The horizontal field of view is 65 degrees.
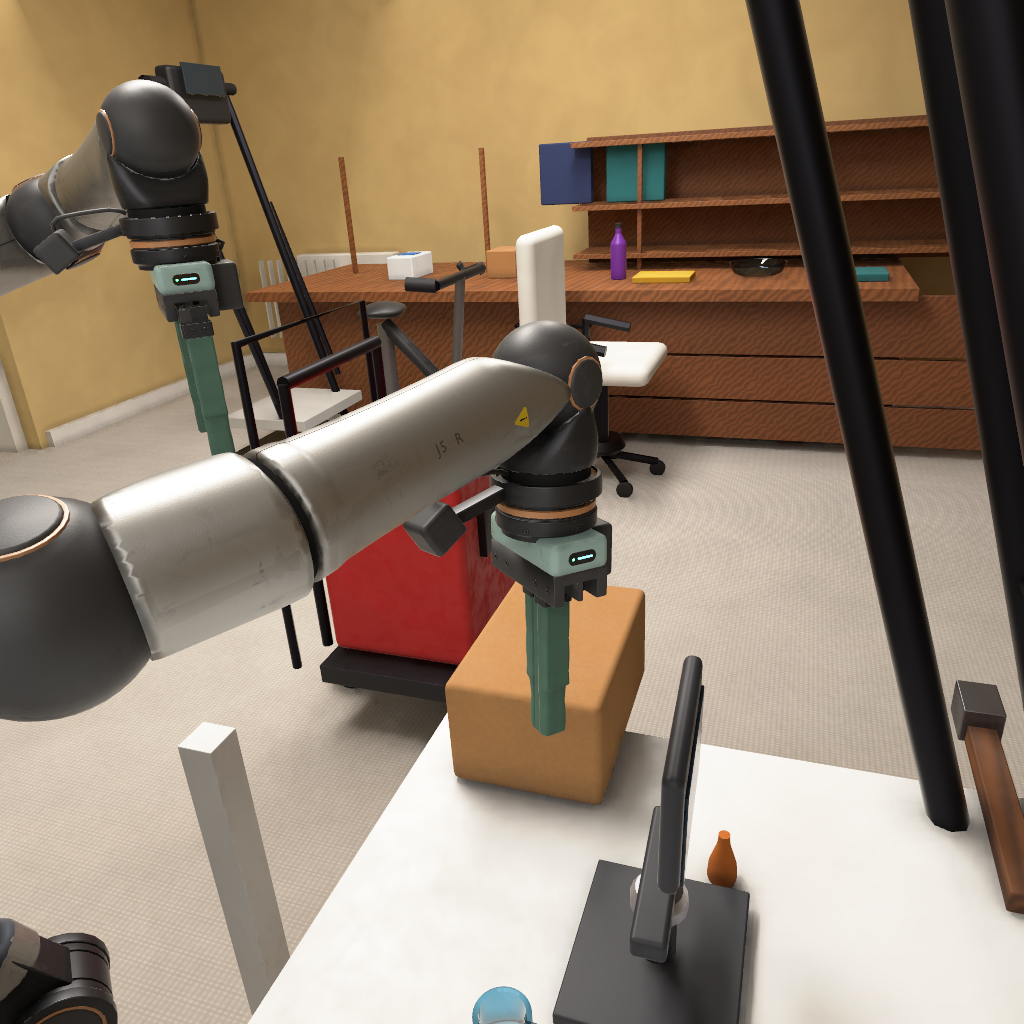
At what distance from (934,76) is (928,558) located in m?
2.569

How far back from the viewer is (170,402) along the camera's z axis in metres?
5.268

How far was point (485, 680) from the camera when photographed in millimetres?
803

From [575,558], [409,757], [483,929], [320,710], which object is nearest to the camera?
[575,558]

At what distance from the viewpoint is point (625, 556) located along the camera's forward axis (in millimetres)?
2907

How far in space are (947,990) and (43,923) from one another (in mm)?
1661

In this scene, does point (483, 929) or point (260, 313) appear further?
point (260, 313)

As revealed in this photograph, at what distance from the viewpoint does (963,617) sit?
242.0 cm

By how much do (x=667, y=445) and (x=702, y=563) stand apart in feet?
4.111

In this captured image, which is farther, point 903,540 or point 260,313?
point 260,313

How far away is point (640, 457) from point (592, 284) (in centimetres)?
90.3

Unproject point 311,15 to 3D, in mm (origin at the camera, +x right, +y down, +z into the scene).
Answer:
(-1247, -3088, 5032)

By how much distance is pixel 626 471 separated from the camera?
3.677 meters

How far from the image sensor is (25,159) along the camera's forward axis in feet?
13.919

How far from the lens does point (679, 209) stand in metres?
4.353

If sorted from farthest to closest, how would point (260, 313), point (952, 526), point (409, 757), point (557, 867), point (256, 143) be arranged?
point (260, 313) > point (256, 143) > point (952, 526) > point (409, 757) > point (557, 867)

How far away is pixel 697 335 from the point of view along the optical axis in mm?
3709

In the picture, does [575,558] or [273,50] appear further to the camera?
[273,50]

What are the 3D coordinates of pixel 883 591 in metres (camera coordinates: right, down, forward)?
(0.322, 0.069, 0.702)

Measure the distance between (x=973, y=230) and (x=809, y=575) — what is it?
2.303m

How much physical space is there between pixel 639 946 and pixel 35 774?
1.966 metres

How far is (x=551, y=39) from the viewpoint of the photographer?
4.651 m

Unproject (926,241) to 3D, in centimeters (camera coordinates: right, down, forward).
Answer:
(202.9, -132.4, 396.0)
